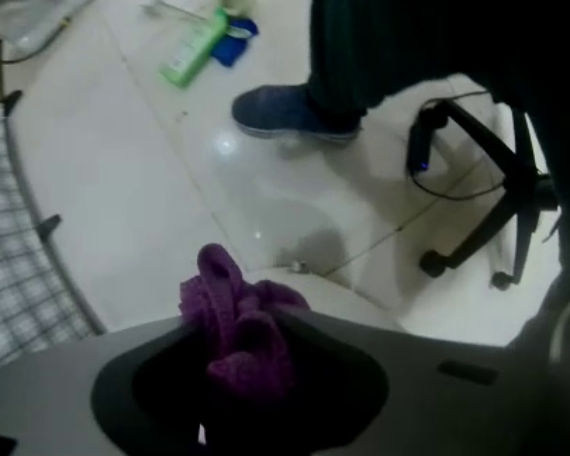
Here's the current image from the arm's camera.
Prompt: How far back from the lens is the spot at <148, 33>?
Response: 40.5 cm from the camera.

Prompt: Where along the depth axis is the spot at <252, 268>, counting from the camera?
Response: Somewhere near 55.1 cm.

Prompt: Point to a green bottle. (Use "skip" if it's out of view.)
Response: <193, 57>

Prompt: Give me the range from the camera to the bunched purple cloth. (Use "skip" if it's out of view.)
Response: That's 10.3 cm.

